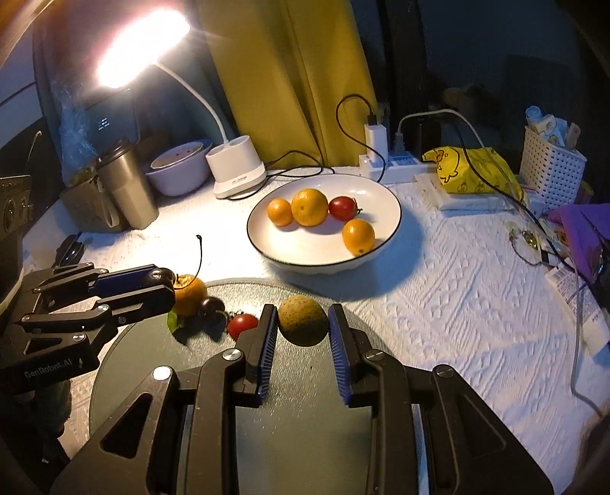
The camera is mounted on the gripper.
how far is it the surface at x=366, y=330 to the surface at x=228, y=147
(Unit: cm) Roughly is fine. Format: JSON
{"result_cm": 37}

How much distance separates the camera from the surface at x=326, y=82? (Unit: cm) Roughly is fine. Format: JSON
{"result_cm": 30}

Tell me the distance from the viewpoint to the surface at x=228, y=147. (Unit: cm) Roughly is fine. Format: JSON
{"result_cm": 39}

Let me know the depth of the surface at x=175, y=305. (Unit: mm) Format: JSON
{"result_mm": 195}

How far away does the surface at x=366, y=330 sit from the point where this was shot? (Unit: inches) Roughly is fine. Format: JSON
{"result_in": 7}

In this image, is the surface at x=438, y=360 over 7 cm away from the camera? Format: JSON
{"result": true}

